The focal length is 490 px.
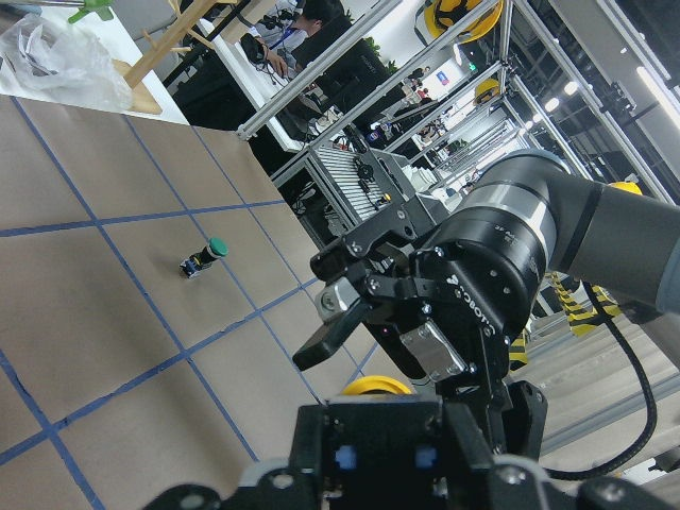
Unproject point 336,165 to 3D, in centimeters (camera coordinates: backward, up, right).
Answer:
(-218.8, 40.7, -3.0)

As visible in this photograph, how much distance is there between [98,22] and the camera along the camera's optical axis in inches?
49.11

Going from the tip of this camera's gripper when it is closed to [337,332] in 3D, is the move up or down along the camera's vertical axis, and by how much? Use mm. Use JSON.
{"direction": "up", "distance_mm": 26}

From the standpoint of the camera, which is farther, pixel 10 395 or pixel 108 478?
pixel 108 478

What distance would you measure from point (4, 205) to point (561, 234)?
0.646 metres

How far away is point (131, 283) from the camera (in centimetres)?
72.7

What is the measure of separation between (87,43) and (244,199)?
0.466m

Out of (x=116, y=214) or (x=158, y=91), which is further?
(x=158, y=91)

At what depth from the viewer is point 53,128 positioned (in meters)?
0.783

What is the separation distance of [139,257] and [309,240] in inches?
25.94

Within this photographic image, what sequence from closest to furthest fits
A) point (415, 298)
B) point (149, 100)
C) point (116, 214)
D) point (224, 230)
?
point (415, 298) → point (116, 214) → point (224, 230) → point (149, 100)

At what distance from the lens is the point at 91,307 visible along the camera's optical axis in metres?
0.643

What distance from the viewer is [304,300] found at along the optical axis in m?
1.153

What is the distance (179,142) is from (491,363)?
1.003 m

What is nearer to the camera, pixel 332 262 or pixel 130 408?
pixel 332 262

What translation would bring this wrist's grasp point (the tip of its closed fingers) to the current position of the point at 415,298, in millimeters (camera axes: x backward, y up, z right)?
(-68, 38, 21)

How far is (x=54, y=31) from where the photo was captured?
1009mm

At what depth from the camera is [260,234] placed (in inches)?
45.80

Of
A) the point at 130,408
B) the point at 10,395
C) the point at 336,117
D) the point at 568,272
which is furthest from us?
the point at 336,117

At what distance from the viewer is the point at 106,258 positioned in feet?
2.345

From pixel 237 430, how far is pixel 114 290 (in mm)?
270

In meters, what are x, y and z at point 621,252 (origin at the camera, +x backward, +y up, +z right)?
(-0.348, 0.003, 0.196)

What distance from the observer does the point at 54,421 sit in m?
0.518

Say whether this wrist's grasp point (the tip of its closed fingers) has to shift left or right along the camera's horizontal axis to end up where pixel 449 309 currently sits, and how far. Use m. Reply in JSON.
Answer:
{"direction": "right", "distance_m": 0.041}

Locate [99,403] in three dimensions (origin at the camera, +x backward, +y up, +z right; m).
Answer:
(-0.573, -0.171, -0.284)

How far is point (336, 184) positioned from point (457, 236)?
5.829 feet

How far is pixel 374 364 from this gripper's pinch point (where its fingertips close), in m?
1.128
